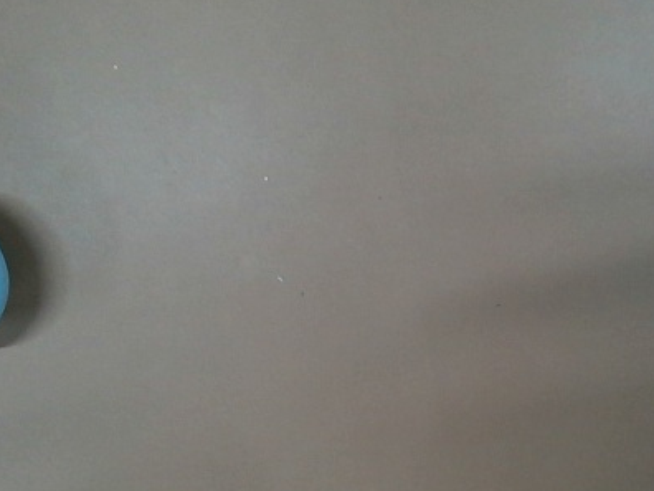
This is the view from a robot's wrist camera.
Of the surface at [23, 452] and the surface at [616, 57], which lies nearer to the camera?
The surface at [616, 57].
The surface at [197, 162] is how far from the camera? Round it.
About 0.55 m.
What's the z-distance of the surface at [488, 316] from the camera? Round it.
About 0.55 m.
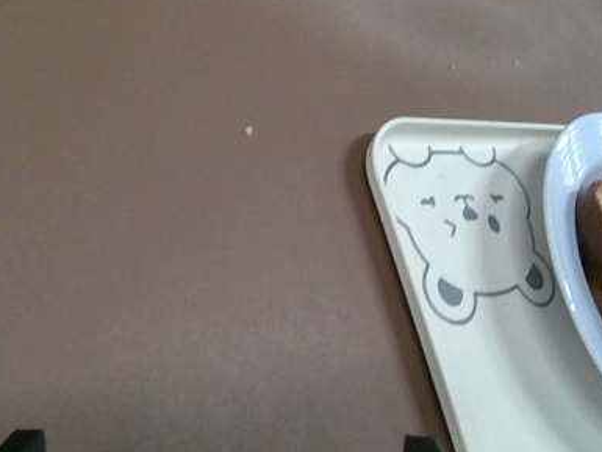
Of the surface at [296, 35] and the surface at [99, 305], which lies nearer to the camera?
The surface at [99, 305].
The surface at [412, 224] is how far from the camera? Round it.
About 0.32 m.
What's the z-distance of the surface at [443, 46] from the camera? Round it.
About 0.40 m.
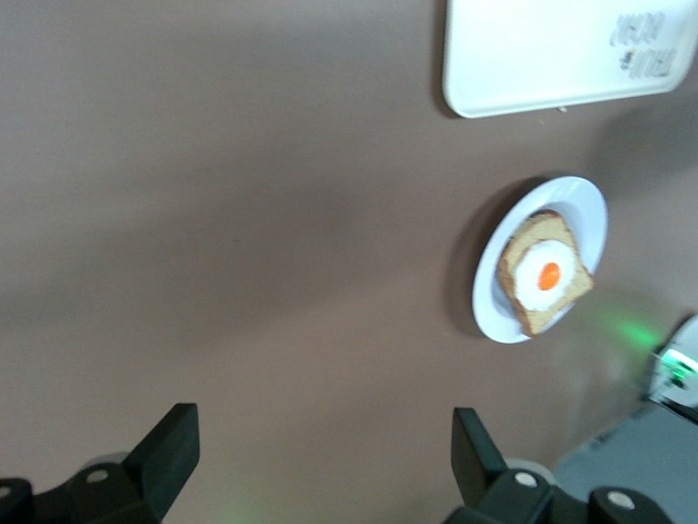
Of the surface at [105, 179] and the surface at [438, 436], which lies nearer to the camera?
The surface at [105, 179].
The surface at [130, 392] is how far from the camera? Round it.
About 0.37 m.
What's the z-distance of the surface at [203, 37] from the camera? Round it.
About 0.30 m.
